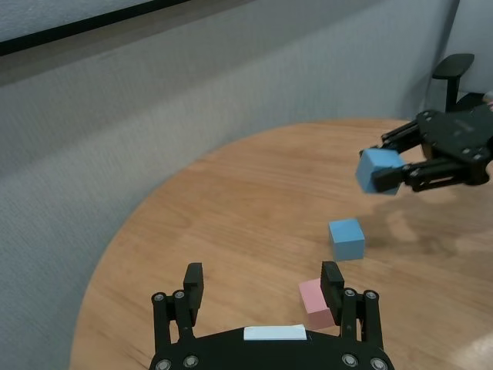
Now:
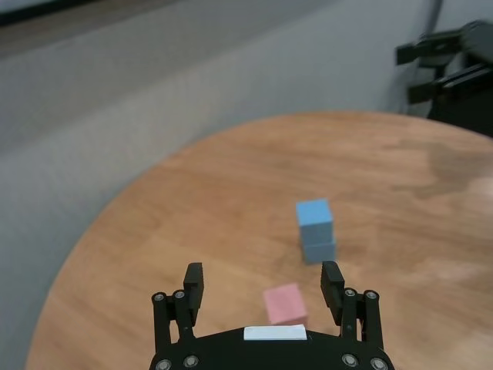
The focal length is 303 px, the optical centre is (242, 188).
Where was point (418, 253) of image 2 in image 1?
[445, 251]
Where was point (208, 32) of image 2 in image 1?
[234, 43]
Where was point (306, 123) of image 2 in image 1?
[327, 130]
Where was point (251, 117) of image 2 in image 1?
[272, 124]
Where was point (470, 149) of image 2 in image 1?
hidden
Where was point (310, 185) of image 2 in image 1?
[334, 187]
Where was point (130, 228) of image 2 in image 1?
[162, 227]
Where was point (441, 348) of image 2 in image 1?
[474, 340]
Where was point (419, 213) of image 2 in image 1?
[444, 213]
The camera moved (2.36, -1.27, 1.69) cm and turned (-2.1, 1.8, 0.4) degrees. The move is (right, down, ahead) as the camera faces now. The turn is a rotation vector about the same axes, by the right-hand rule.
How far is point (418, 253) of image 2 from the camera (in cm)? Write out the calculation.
Match in image 1: (445, 251)
Lens distortion: small
With the camera's turn undone = (445, 251) rotated by (2.1, -1.8, -0.4) degrees = (431, 237)
Shift in y = 237 - 253 = -16 px
Pixels from centre = 237 - 188 = 49 px
Depth = (focal length · move down - pixels from centre · move ahead) / shift = (303 · (-1.27) - 49 · 1.69) / (-16) = (-384.81 - 82.81) / (-16) = -467.62 / (-16) = 29.2 cm
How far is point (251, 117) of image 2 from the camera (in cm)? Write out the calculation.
Match in image 1: (272, 124)
Lens distortion: small
With the camera's turn undone = (272, 124) rotated by (2.1, -1.8, -0.4) degrees = (262, 112)
Shift in x = 262 - 251 = 11 px
Pixels from centre = 262 - 242 = 20 px
Depth = (focal length · move right - pixels from centre · move ahead) / shift = (303 · 2.36 - 20 · 1.69) / 11 = (715.08 - 33.8) / 11 = 681.28 / 11 = 61.9 cm
